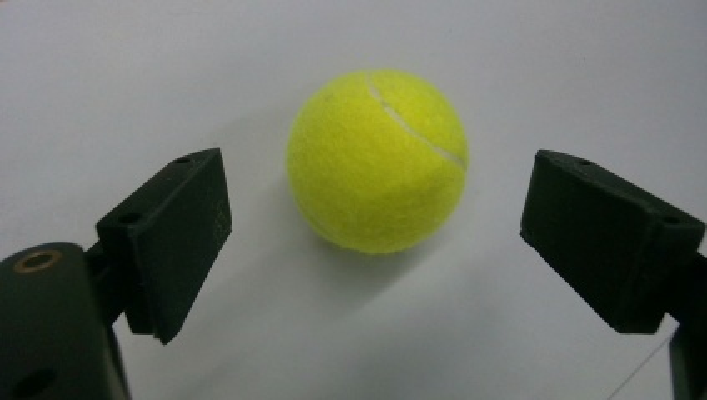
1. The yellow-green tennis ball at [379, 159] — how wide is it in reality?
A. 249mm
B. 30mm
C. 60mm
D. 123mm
C
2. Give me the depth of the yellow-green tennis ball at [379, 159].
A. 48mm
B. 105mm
B
